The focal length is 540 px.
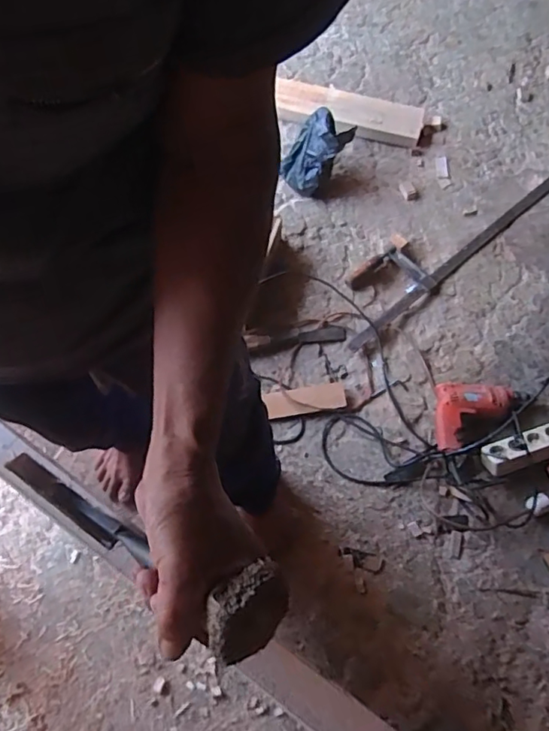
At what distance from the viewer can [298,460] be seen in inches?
47.39

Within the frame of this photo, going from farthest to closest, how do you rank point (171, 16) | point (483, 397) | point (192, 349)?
point (483, 397) → point (192, 349) → point (171, 16)

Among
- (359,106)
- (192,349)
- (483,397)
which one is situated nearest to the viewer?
(192,349)

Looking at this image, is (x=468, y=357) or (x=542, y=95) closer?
(x=468, y=357)

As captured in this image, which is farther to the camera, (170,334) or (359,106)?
(359,106)

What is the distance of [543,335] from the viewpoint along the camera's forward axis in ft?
4.340

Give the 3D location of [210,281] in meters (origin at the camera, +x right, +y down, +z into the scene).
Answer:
(-0.042, -0.057, 0.357)

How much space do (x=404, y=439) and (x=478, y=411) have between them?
6.72 inches

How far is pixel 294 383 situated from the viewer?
4.187ft

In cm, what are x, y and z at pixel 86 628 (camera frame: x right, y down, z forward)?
(-36.3, 50.3, 107.3)

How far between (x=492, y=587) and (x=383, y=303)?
664mm

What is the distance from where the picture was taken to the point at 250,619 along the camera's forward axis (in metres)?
0.323

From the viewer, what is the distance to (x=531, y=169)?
1.489 meters

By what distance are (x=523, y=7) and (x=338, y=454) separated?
5.417 feet

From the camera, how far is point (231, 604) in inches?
12.53

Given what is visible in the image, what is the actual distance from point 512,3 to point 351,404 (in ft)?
4.931

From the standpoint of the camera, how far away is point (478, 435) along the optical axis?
1165 millimetres

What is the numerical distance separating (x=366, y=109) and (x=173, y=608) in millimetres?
1479

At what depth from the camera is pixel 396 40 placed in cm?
168.0

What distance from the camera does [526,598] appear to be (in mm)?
1107

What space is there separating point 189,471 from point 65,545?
2.988ft

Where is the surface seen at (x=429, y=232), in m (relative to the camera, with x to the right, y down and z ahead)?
(0.412, -0.358, 1.431)

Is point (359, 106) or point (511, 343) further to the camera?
point (359, 106)
